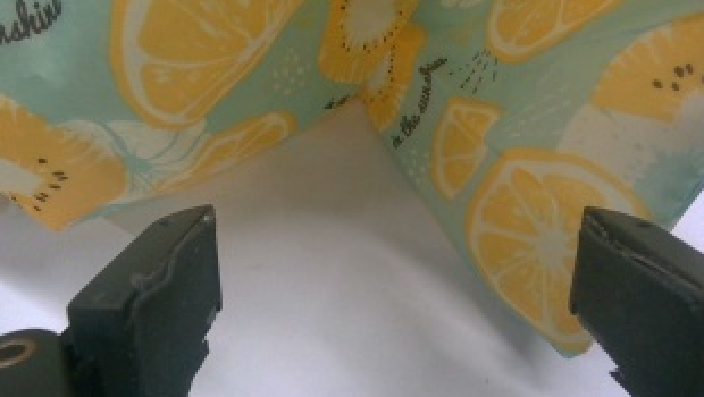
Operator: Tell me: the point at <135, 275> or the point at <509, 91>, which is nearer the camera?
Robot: The point at <135, 275>
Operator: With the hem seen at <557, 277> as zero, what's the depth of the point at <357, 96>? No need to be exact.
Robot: 0.08 m
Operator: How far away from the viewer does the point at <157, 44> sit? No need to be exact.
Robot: 0.09 m
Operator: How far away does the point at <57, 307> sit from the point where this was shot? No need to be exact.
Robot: 0.14 m
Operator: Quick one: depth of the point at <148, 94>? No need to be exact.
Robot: 0.10 m
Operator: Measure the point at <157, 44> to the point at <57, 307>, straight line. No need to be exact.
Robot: 0.09 m
